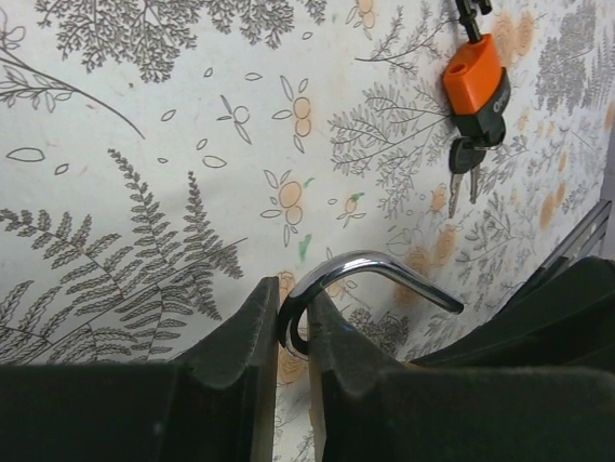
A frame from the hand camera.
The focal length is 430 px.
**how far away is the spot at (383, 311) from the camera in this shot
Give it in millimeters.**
approximately 259 millimeters

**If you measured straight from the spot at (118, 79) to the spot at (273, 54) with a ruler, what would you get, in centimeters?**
approximately 6.2 centimeters

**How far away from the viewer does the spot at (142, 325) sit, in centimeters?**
approximately 14.7 centimeters

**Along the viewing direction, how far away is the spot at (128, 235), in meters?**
approximately 0.137 meters

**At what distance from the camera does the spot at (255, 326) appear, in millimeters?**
approximately 99 millimeters

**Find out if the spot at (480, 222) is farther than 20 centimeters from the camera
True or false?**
true

